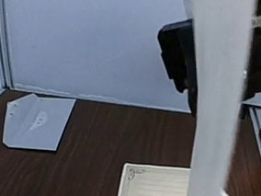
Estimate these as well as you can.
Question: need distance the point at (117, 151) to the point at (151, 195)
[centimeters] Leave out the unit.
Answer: 14.4

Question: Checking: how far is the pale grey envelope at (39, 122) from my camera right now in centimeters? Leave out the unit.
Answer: 73.3

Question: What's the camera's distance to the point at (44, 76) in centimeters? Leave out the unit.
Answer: 89.4

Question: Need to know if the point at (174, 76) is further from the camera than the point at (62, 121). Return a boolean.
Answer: False

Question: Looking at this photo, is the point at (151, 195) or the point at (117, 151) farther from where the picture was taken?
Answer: point at (117, 151)

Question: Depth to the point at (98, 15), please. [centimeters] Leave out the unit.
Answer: 77.8

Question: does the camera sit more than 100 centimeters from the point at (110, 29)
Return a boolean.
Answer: False

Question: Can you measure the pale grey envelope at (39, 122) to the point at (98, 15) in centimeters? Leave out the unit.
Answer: 30.4

